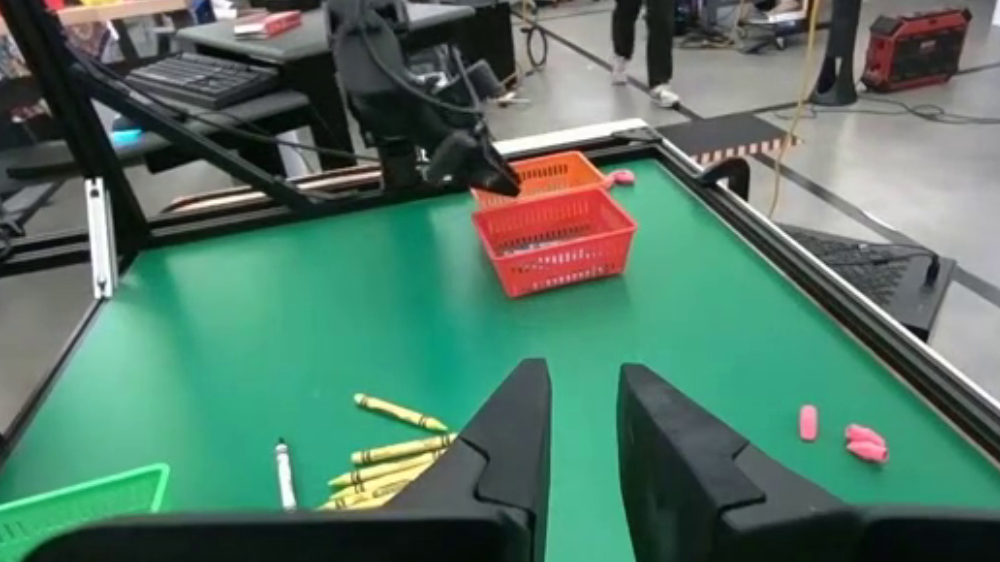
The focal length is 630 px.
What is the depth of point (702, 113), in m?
3.23
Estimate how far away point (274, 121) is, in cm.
111.6
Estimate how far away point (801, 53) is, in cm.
395.8
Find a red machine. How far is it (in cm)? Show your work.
Position in the image: (915, 39)
Endpoints: (866, 56), (962, 46)
Apparent size = √((962 - 866)² + (56 - 46)²) = 97 px
True size ≈ 51.3 cm
Depth = focal length × true size / apparent size = 630 × 51.3 / 97 = 333.2 cm
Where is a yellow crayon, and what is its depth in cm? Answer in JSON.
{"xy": [365, 400], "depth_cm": 52.6}
